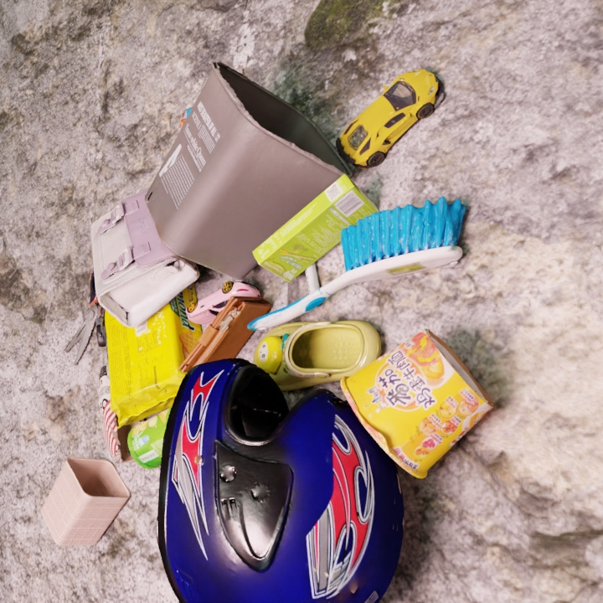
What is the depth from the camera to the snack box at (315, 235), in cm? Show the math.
Edges: (267, 270), (360, 191)
Actual size across the view ~ 15.9 cm
Apparent size = sqrt((360 - 267)**2 + (270 - 191)**2) = 122 px
Focal length ~ 770 px
Distance = focal length * actual size / apparent size = 770 * 15.9 / 122 = 100.4 cm
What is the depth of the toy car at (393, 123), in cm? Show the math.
Edges: (347, 160), (435, 74)
Actual size across the view ~ 16.1 cm
Apparent size = sqrt((435 - 347)**2 + (160 - 74)**2) = 123 px
Distance = focal length * actual size / apparent size = 770 * 16.1 / 123 = 100.8 cm
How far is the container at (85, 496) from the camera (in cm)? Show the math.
Edges: (45, 499), (129, 499)
Actual size across the view ~ 13.2 cm
Apparent size = 129 - 45 = 84 px
Distance = focal length * actual size / apparent size = 770 * 13.2 / 84 = 121.0 cm
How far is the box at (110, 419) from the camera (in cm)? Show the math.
Edges: (106, 368), (119, 460)
Actual size across the view ~ 14.9 cm
Apparent size = sqrt((119 - 106)**2 + (460 - 368)**2) = 93 px
Distance = focal length * actual size / apparent size = 770 * 14.9 / 93 = 123.4 cm
